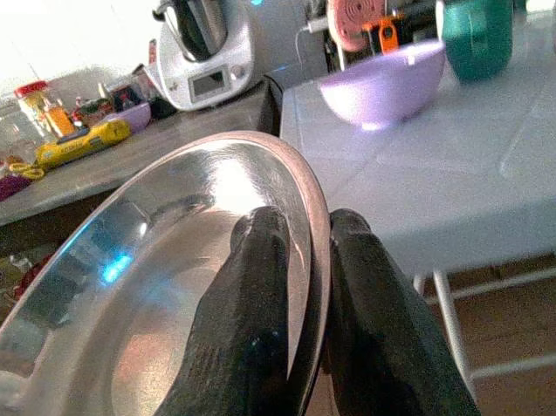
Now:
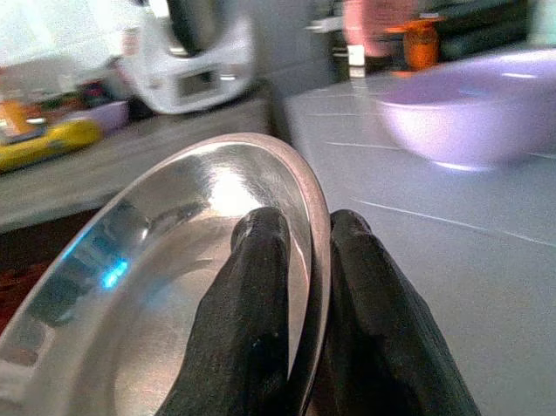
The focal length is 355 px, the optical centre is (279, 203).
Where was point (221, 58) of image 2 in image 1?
[227, 61]
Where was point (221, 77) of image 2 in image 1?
[227, 76]
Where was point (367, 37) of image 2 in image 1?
[342, 34]
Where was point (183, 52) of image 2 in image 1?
[195, 58]
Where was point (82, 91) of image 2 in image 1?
[113, 96]
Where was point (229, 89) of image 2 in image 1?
[235, 86]
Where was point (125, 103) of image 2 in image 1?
[148, 104]
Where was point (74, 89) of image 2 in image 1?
[107, 95]
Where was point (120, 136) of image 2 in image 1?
[146, 131]
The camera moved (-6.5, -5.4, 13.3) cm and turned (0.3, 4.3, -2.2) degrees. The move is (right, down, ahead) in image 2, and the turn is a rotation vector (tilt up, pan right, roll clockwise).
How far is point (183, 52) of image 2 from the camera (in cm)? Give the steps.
In image 1: (195, 58)
Lens distortion: small
Corrected for the turn = (195, 58) rotated by (-0.3, -4.3, 2.2) degrees = (172, 54)
Shift in x = 172 - 183 = -11 px
Pixels from centre = 172 - 279 = -107 px
Depth = (focal length × move right - pixels from centre × move ahead) / shift = (355 × (-6.5) - (-107) × 13.3) / (-11) = (-2307.5 - (-1423.1)) / (-11) = -884.4 / (-11) = 80.4 cm
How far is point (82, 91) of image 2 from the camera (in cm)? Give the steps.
In image 1: (113, 96)
Lens distortion: small
Corrected for the turn = (113, 96) rotated by (-0.3, -4.3, 2.2) degrees = (84, 87)
Shift in y = 87 - 91 = -4 px, too small to triangulate
Depth by eye ≈ 98.6 cm
